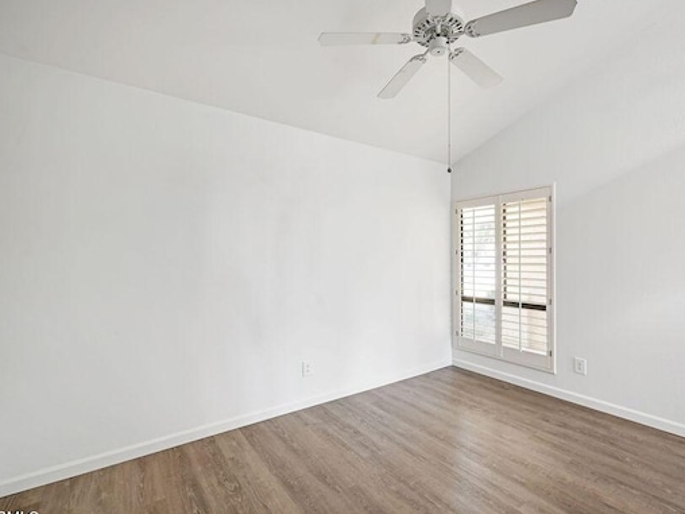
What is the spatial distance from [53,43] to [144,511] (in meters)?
2.66

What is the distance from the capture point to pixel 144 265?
2.56 m

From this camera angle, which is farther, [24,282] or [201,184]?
[201,184]

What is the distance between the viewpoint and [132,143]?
2.53 metres

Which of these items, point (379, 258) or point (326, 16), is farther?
point (379, 258)

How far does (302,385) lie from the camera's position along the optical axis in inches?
127

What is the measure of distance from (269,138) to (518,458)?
3.04 metres

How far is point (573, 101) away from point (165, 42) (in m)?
3.23

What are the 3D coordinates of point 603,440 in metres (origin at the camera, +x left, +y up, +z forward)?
(-1.91, -1.34, 2.45)

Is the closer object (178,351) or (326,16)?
(326,16)

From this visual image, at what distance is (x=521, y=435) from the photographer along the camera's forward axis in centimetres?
258

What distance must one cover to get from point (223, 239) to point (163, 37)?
1.34m

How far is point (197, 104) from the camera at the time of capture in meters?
2.75

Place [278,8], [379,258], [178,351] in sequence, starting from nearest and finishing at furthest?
[278,8]
[178,351]
[379,258]

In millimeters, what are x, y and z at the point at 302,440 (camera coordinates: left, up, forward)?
(282, -1362, 2677)

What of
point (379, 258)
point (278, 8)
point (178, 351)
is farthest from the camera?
point (379, 258)

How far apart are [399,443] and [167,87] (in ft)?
9.87

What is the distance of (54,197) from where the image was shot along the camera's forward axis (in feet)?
7.59

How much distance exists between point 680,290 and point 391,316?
243 centimetres

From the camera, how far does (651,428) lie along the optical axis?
102 inches

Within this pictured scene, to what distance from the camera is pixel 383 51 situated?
2.47 meters

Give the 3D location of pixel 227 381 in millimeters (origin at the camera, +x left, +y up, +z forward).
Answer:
(885, -971, 2869)

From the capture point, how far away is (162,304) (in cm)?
263
